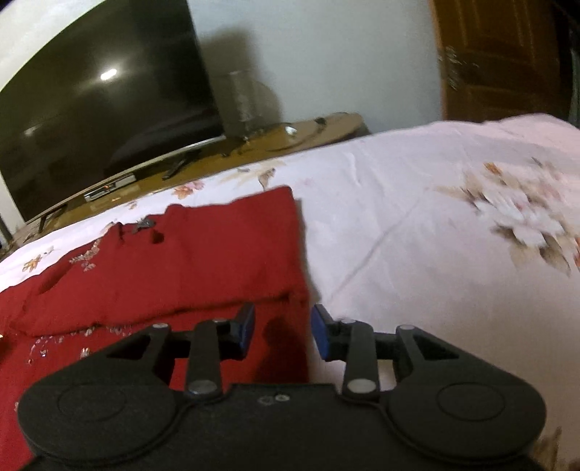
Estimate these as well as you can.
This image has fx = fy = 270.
Q1. please estimate depth for point [297, 130]
Use a full sentence.
A1. From the look of it, point [297, 130] is 868 mm from the camera.

Q2. Need the closer of point [361, 145] and point [137, 284] to the camera. Use a full sentence.
A2. The nearer to the camera, of point [361, 145] and point [137, 284], is point [137, 284].

Q3. Roughly how much farther back than point [72, 294] is point [153, 208]? Use a full sentence.
A3. The offset in depth of point [153, 208] relative to point [72, 294] is 144 mm.

Q4. depth of point [240, 223]
Use a full sentence.
A4. The camera is separated from point [240, 223] by 286 mm.

Q5. camera to point [235, 144] distance pls
Use a full sentence.
A5. The camera sees point [235, 144] at a depth of 883 mm.

Q6. Please give distance of point [153, 208] from point [240, 223]. Use a full sentence.
A6. The distance of point [153, 208] from point [240, 223] is about 205 mm.

